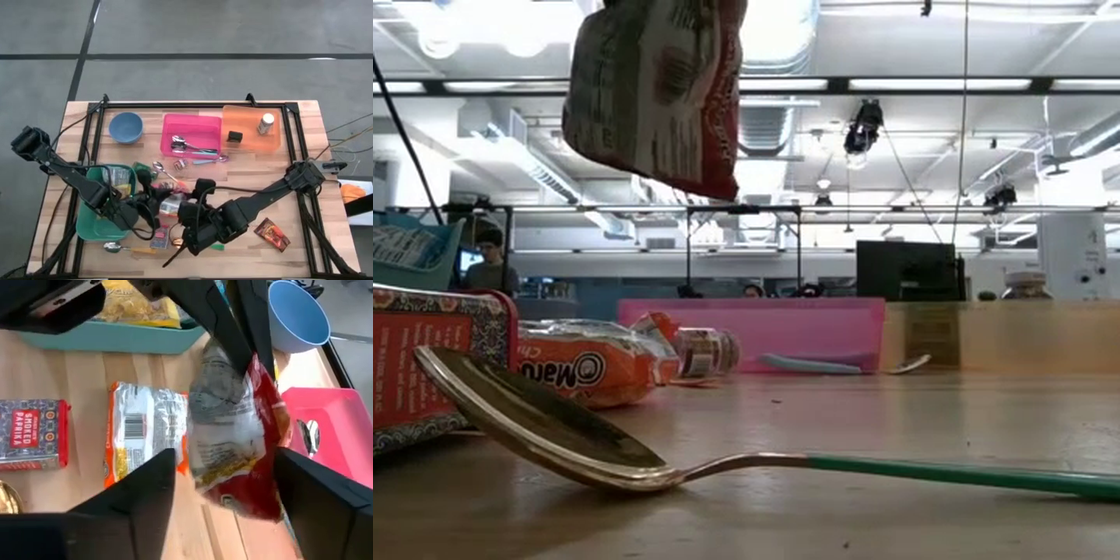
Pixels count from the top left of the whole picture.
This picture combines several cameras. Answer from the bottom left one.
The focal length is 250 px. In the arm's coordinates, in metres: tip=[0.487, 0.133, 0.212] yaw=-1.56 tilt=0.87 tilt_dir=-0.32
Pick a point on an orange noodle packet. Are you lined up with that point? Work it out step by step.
Orange noodle packet: at (145, 428)
Where the gripper would land if lowered vertically: (223, 465)
Error right in the image: about -0.017 m
Error up in the image: about 0.086 m
Image right, in the arm's axes = (cos(yaw), sin(yaw)) = (cos(-1.56), sin(-1.56)) = (0.011, -1.000)
Image up, in the arm's axes = (-sin(yaw), cos(yaw)) = (1.000, 0.011)
Move = error right * image right + error up * image up = -0.017 * (0.011, -1.000) + 0.086 * (1.000, 0.011) = (0.086, 0.018) m
Target = tip + move = (0.487, 0.133) + (0.086, 0.018) = (0.573, 0.151) m
Distance to move = sqrt(0.086^2 + 0.018^2) = 0.088 m
Lined up (within 0.02 m)? 0.088 >= 0.02, so no
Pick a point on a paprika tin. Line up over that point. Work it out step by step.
Paprika tin: at (12, 434)
Where the gripper would land if lowered vertically: (223, 465)
Error right in the image: about -0.137 m
Error up in the image: about 0.054 m
Image right, in the arm's axes = (cos(yaw), sin(yaw)) = (cos(-1.56), sin(-1.56)) = (0.011, -1.000)
Image up, in the arm's axes = (-sin(yaw), cos(yaw)) = (1.000, 0.011)
Move = error right * image right + error up * image up = -0.137 * (0.011, -1.000) + 0.054 * (1.000, 0.011) = (0.052, 0.138) m
Target = tip + move = (0.487, 0.133) + (0.052, 0.138) = (0.539, 0.271) m
Distance to move = sqrt(0.052^2 + 0.138^2) = 0.147 m
Lined up to begin with (within 0.02 m)? 0.147 >= 0.02, so no
